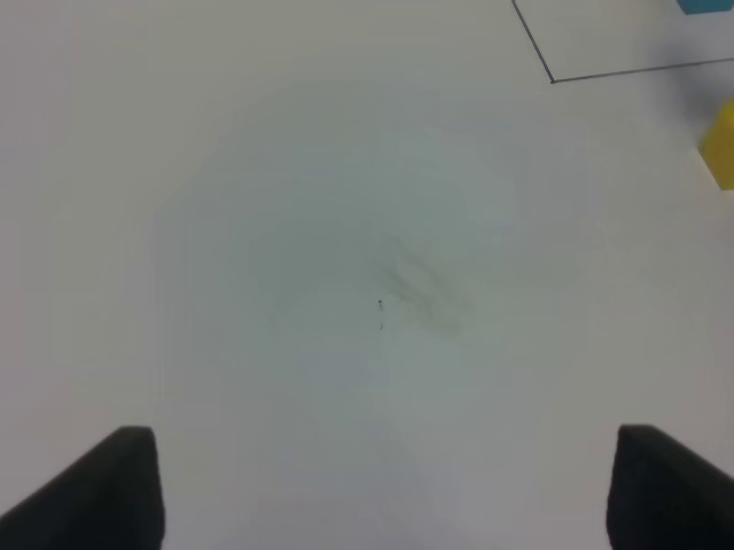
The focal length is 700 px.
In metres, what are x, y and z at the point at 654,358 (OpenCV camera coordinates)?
(0.151, 0.045, 0.368)

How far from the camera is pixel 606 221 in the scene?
419mm

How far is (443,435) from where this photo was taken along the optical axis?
347 millimetres

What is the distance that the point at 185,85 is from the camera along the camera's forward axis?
0.498m

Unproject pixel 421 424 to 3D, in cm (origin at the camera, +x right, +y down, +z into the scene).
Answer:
(2.8, 7.7, 35.0)

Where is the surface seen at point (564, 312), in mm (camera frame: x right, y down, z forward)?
(109, 23, 384)

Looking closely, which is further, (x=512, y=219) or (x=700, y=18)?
(x=700, y=18)

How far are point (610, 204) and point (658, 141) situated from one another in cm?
6.7

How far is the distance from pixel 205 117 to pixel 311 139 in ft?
0.250

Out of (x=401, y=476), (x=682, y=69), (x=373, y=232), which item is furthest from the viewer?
(x=682, y=69)

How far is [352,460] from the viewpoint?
34.1 cm

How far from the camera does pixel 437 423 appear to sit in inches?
13.80

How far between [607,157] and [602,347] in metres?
0.140

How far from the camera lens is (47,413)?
358 millimetres

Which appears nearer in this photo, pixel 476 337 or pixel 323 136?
pixel 476 337

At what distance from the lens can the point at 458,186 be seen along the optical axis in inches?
17.21

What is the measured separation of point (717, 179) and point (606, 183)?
0.069 m

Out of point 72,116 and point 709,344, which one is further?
point 72,116

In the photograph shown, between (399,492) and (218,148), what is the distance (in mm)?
254

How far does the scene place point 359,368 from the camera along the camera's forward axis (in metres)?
0.369

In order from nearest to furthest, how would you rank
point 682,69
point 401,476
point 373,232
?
point 401,476 < point 373,232 < point 682,69

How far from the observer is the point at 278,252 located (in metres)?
0.413

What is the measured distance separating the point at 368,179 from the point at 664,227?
0.590 feet
